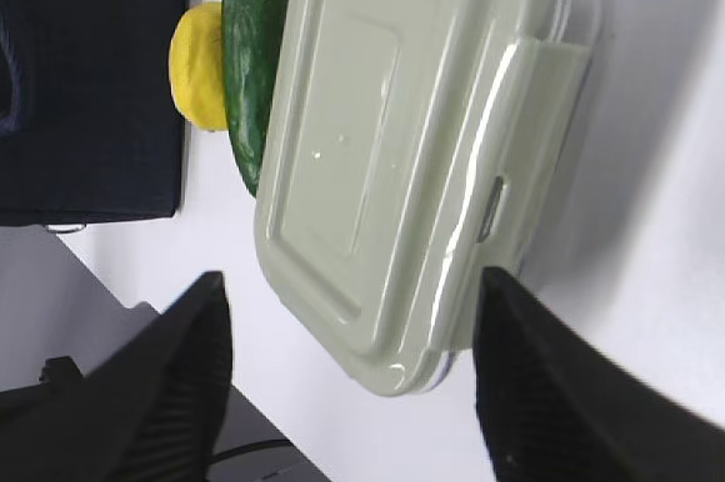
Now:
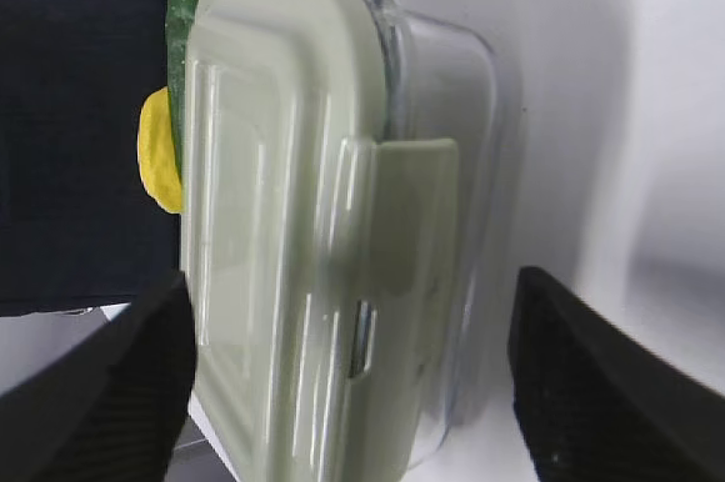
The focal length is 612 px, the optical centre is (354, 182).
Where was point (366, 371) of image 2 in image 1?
[491, 236]
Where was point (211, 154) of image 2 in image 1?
[320, 57]
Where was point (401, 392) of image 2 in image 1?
[508, 260]
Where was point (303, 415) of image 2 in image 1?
[427, 274]
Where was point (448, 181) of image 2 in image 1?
[573, 83]
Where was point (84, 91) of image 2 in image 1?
[103, 5]
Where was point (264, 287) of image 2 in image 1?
[392, 169]
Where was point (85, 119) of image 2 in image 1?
[102, 33]
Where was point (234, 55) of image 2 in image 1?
out of view
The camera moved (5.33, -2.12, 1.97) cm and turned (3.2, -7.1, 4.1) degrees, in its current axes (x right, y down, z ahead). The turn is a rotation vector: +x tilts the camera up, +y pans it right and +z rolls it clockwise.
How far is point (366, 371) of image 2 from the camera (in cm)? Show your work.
In image 1: (491, 236)
Lens distortion: small
Corrected for the turn = (491, 236) rotated by (-3.2, 7.1, -4.1) degrees = (579, 260)
Parallax in x = 579 - 366 = 213 px
Pixels from centre = 579 - 354 = 225 px
Depth = (focal length * move right - pixels from centre * move ahead) / parallax = (612 * 5.33 - 225 * 1.97) / 213 = (3261.96 - 443.25) / 213 = 2818.71 / 213 = 13.2 cm
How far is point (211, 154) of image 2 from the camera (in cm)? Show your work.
In image 1: (320, 57)
Lens distortion: small
Corrected for the turn = (320, 57) rotated by (-3.2, 7.1, -4.1) degrees = (388, 92)
Parallax in x = 388 - 211 = 177 px
Pixels from centre = 388 - 354 = 34 px
Depth = (focal length * move right - pixels from centre * move ahead) / parallax = (612 * 5.33 - 34 * 1.97) / 177 = (3261.96 - 66.98) / 177 = 3194.98 / 177 = 18.1 cm
